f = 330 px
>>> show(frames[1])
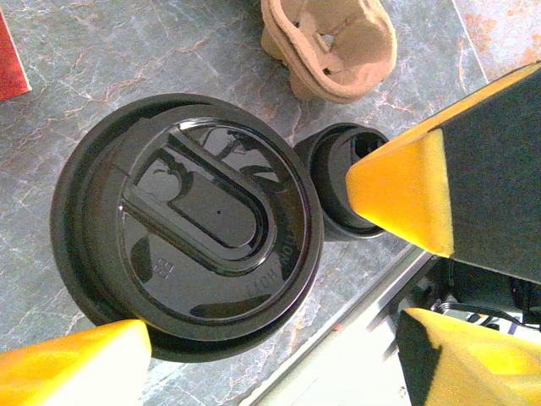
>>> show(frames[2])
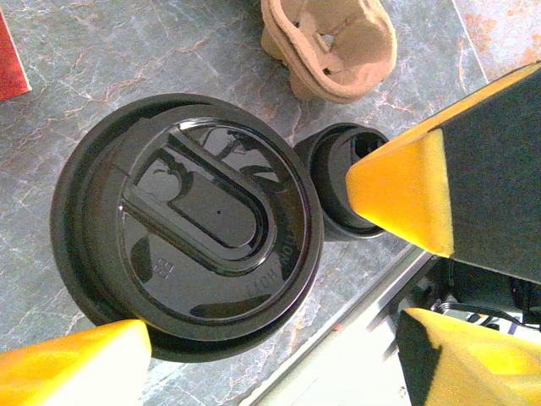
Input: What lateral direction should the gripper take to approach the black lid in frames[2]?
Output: left
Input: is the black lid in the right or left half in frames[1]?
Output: left
